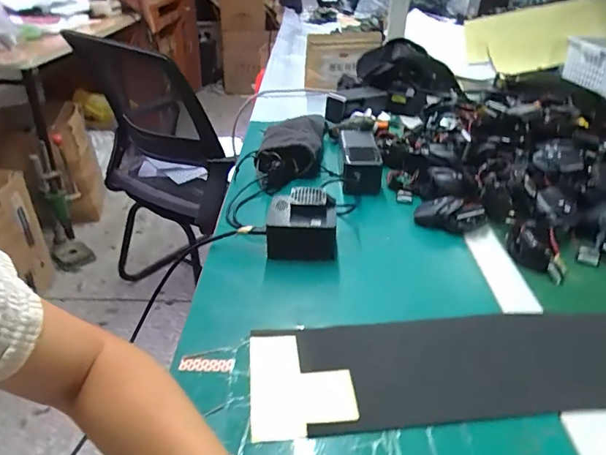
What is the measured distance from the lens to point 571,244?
1.783 ft

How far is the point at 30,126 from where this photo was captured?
180.3 centimetres

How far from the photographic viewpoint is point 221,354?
404mm

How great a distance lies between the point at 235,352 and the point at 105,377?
0.397ft

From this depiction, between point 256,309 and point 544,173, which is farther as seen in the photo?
point 544,173

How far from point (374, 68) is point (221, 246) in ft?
1.95

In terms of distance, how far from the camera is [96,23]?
2.05 meters

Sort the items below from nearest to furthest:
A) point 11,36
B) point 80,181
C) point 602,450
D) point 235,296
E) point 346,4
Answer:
point 602,450 < point 235,296 < point 11,36 < point 80,181 < point 346,4

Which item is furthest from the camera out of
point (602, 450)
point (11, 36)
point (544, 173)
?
point (11, 36)

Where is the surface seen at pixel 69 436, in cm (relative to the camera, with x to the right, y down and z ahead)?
(-56.2, 50.1, 111.7)

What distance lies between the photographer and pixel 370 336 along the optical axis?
0.42 m

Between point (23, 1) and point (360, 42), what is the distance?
1489 millimetres

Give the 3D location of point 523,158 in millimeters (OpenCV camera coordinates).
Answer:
(312, -98, 657)

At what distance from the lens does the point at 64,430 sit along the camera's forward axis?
3.716 ft

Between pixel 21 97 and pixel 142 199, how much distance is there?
0.89 m

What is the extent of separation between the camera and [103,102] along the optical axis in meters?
2.22

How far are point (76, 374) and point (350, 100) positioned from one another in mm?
712

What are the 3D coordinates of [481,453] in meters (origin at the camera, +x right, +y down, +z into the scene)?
(0.123, 0.155, 0.320)

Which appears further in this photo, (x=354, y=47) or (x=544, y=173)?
(x=354, y=47)

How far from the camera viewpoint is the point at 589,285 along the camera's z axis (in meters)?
0.50

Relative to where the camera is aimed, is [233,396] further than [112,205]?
No

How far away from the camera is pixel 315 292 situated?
484mm

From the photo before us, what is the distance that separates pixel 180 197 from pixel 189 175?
66mm
